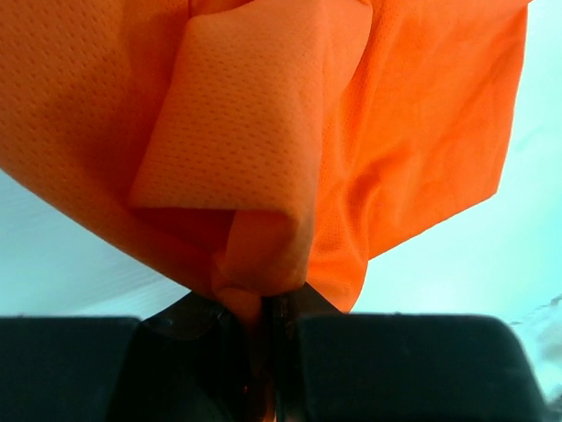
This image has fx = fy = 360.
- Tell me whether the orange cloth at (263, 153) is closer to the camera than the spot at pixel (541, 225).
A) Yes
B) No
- A
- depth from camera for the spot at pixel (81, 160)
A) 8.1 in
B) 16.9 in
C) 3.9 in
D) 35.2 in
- C
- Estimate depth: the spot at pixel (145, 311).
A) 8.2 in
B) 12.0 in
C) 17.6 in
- A
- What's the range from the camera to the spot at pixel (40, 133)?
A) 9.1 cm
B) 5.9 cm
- A
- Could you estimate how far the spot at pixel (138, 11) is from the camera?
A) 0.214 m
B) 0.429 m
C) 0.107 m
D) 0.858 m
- C
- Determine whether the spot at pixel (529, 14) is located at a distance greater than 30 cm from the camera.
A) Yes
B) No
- B
